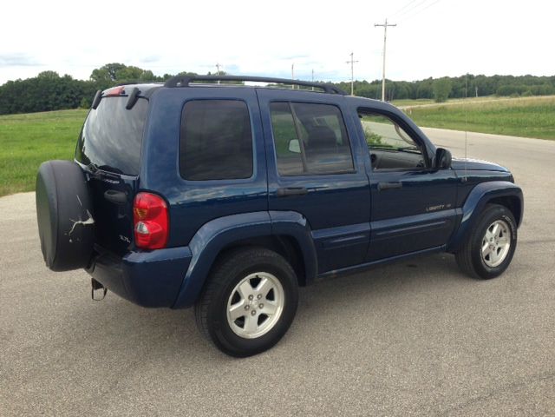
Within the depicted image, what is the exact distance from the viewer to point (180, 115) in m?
2.99

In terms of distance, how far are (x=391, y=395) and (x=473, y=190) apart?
234 cm

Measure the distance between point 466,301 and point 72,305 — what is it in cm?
335

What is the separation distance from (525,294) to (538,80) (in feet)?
77.4

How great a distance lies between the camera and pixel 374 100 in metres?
3.97

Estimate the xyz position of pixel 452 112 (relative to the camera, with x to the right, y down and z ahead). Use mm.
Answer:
(15105, -8284, 42562)

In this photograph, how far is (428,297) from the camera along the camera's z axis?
14.0 feet

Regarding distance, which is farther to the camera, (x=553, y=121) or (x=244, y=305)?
(x=553, y=121)

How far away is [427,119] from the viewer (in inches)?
1578

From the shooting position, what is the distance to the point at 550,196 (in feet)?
28.2

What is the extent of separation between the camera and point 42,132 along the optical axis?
28922 millimetres

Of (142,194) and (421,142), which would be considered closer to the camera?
(142,194)

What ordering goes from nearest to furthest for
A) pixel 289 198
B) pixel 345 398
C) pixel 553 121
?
pixel 345 398 → pixel 289 198 → pixel 553 121

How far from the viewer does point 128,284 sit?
115 inches

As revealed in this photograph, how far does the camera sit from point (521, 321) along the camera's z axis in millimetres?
3742

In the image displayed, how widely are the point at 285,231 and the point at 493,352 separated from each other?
160 cm

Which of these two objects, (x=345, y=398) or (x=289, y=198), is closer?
(x=345, y=398)

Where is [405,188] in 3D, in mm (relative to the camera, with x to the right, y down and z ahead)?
(1029, -157, 3961)

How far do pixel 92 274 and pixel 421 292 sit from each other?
276 centimetres

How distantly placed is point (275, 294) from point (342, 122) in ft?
4.55

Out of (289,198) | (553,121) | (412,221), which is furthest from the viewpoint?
(553,121)

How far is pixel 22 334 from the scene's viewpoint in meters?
3.65

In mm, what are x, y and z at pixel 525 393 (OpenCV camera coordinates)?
(1414, 1049, 2803)
